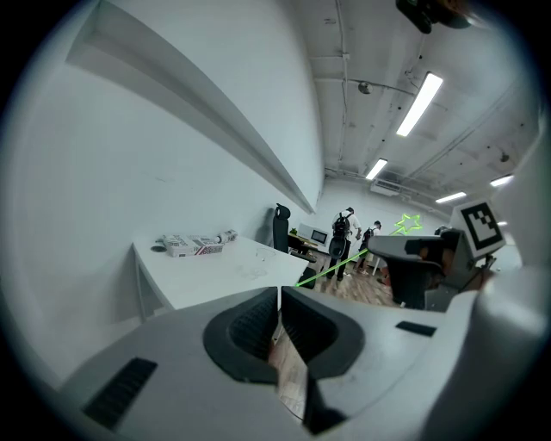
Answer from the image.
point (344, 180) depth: 475.0 cm
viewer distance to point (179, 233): 59.9 cm
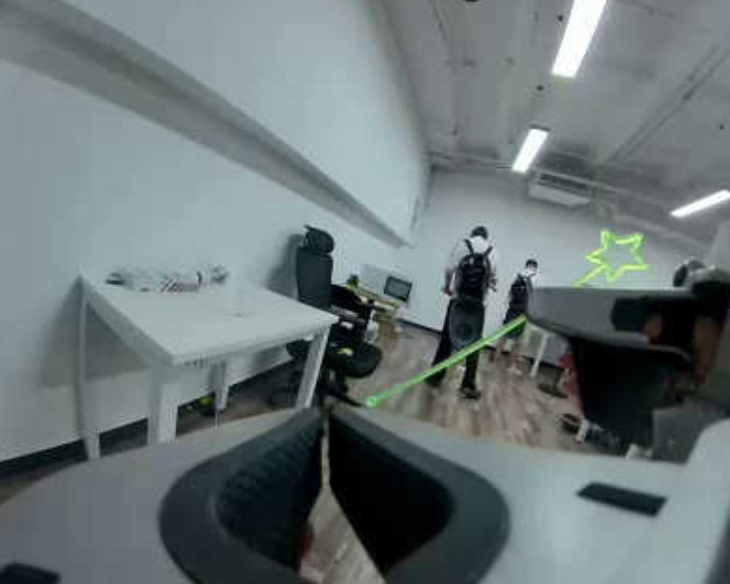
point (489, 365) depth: 395.3 cm
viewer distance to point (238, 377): 161.9 cm
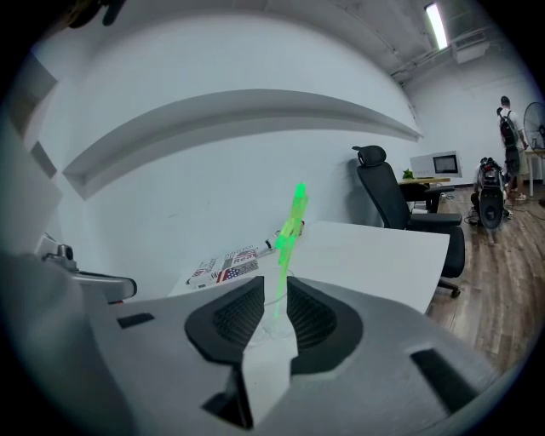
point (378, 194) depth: 66.0 cm
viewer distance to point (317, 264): 34.6 cm
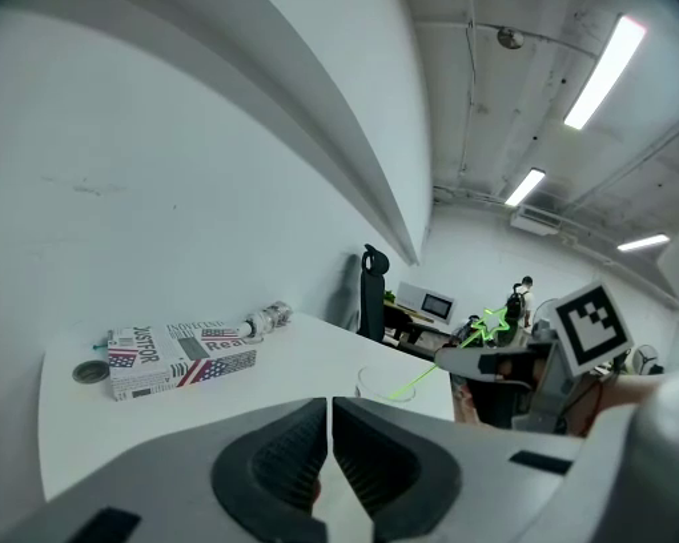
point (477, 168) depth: 311.6 cm
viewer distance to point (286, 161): 61.3 cm
